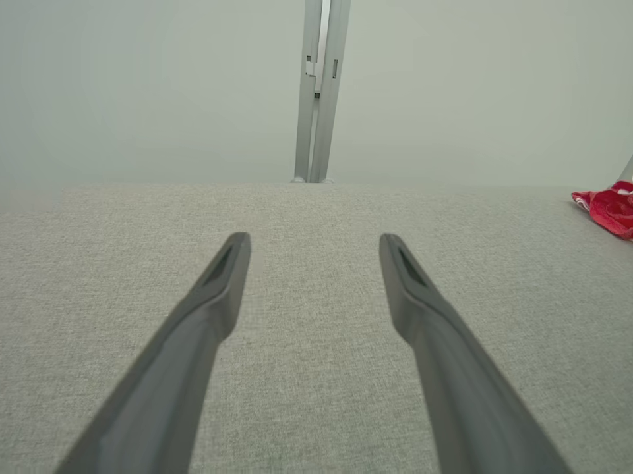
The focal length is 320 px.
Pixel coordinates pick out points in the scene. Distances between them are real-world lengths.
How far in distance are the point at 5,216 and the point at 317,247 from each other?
0.324 meters

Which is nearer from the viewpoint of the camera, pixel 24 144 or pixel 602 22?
pixel 24 144

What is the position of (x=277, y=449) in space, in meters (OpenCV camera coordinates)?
(-0.020, 0.112, 0.169)

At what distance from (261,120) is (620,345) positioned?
0.651 meters

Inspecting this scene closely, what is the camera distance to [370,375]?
0.208 meters

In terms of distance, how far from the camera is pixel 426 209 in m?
0.405

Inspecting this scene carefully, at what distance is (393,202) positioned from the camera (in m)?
0.415

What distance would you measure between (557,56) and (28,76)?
3.623ft

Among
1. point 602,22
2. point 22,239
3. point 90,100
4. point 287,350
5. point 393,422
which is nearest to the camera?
point 393,422

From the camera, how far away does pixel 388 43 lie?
0.633 m

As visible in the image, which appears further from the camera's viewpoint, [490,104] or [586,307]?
[490,104]

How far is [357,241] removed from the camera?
1.054 feet

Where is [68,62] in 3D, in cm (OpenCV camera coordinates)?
(-45.5, -32.1, 54.8)

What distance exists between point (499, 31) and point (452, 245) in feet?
1.979

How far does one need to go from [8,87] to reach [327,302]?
73.4cm

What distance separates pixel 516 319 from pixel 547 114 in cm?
77.7

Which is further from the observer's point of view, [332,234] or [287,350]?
[332,234]

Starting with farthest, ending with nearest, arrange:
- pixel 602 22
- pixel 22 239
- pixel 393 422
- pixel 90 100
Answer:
pixel 602 22, pixel 90 100, pixel 22 239, pixel 393 422

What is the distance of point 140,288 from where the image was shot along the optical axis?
24.3cm

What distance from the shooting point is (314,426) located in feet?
0.591

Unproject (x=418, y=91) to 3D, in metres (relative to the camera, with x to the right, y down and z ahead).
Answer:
(0.224, -0.322, 0.700)

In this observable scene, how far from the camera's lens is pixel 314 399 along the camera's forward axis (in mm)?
192

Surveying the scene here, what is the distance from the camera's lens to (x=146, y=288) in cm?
24.3
